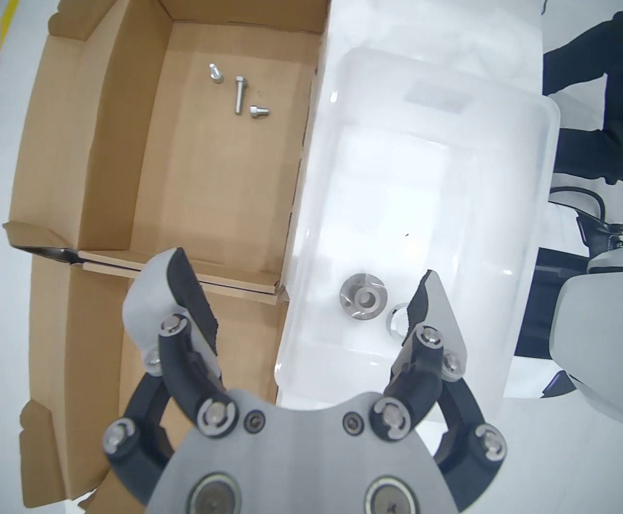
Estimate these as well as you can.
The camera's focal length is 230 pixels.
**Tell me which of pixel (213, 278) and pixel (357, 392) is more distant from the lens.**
Pixel (357, 392) is more distant.

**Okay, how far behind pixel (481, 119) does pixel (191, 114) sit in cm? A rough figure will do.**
Around 5 cm, I think.

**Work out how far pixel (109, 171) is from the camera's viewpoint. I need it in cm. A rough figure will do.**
It's roughly 25 cm from the lens.

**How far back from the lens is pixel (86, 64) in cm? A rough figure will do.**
29 cm.

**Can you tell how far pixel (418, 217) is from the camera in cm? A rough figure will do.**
28 cm from the camera.

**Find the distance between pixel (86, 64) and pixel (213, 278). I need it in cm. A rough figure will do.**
~36 cm

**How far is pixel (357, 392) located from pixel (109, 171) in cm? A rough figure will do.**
Close to 39 cm.

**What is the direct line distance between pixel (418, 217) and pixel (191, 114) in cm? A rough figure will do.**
My estimate is 31 cm.

